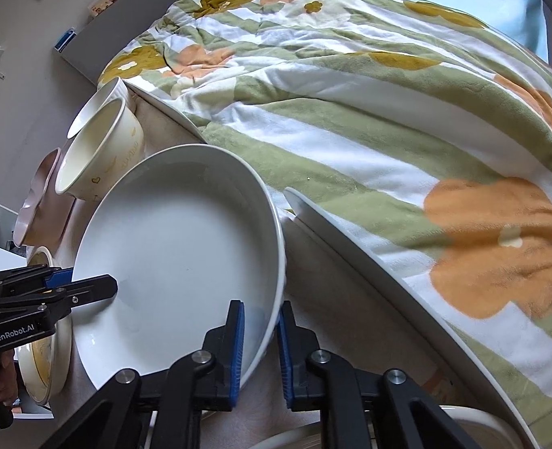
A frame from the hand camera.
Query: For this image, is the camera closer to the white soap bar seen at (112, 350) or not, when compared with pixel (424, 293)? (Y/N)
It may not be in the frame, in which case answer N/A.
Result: N/A
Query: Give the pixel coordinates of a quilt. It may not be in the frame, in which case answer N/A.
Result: (379, 112)
